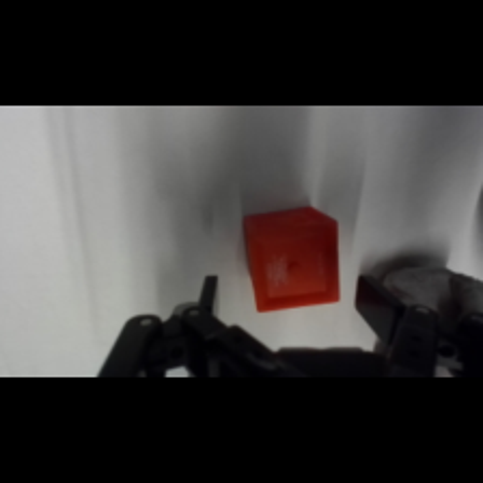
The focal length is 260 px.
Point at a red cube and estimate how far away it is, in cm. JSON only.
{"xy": [290, 257], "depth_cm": 15.9}
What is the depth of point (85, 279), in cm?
21.3
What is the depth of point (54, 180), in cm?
19.0
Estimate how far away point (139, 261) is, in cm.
21.0
